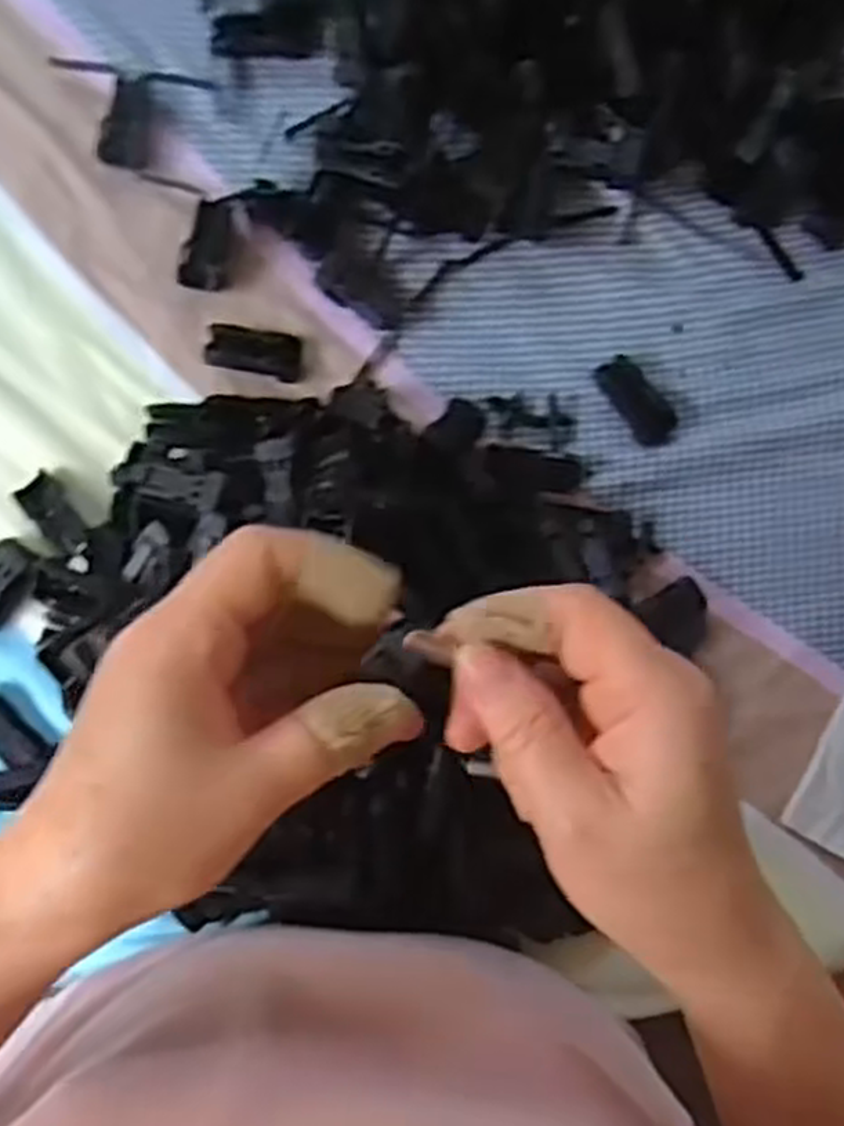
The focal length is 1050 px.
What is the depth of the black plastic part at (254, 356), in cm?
50.9
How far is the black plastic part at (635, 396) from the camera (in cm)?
52.1
